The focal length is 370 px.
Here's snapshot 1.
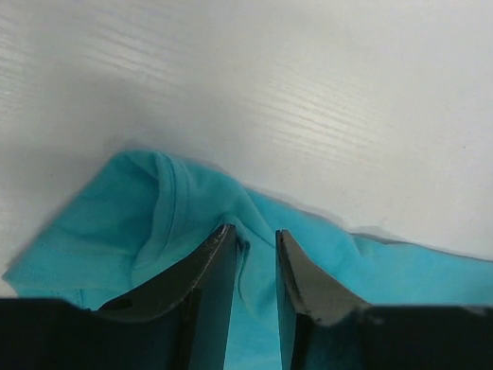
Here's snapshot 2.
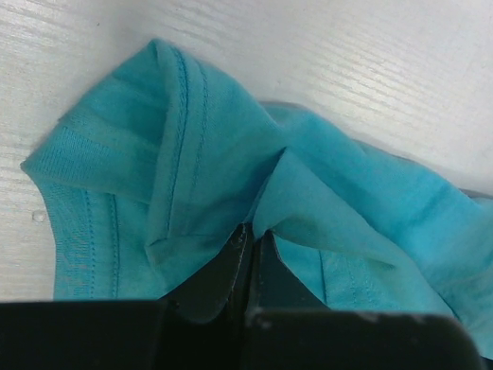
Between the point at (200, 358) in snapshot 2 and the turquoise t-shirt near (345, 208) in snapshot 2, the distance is 4.8 in.
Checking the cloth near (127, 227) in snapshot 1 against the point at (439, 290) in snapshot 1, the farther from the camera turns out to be the point at (439, 290) in snapshot 1.
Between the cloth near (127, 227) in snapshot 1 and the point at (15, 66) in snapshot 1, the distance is 2.8 in.
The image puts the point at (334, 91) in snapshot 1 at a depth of 7.5 in.
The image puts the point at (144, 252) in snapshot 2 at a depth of 6.0 in.
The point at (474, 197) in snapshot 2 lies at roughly 7.8 in from the camera.
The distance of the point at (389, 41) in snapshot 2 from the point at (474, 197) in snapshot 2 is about 4.2 in.
